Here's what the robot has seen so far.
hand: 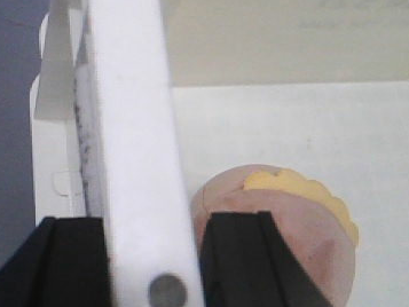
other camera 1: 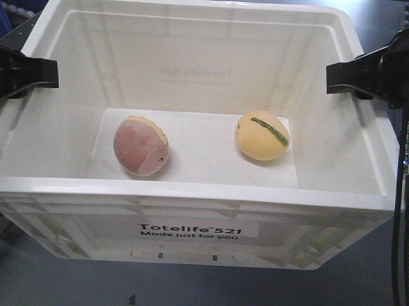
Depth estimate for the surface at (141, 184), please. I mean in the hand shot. Approximately 9.8 centimetres.
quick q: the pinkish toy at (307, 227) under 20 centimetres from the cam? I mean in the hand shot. No
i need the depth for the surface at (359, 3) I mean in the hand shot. The camera is 30.2 centimetres from the surface at (359, 3).
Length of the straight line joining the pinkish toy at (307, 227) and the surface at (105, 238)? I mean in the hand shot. About 17.5 centimetres, straight-line.
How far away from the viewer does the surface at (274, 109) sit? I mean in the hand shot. Looks like 36.6 centimetres.
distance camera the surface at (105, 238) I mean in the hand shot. The depth is 9.6 centimetres.
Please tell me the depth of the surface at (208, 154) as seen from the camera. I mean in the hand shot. The camera is 34.1 centimetres from the surface at (208, 154).
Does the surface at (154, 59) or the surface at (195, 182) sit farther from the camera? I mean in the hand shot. the surface at (195, 182)
